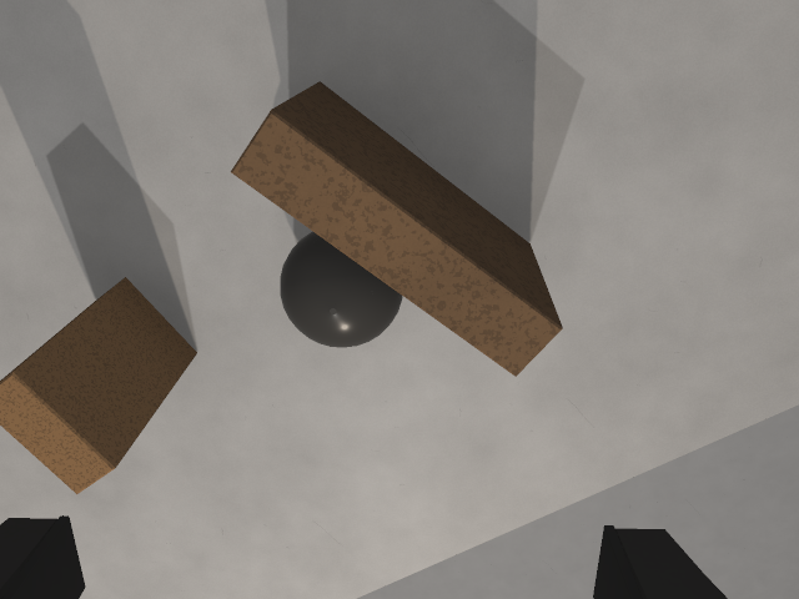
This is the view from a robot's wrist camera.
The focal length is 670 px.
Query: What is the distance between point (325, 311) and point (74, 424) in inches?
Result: 4.3
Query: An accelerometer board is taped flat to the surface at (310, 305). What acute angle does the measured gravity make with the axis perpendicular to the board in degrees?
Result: 22
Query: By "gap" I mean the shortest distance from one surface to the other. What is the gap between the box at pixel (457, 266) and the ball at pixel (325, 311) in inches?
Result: 0.4
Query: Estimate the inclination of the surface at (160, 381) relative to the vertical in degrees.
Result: 0
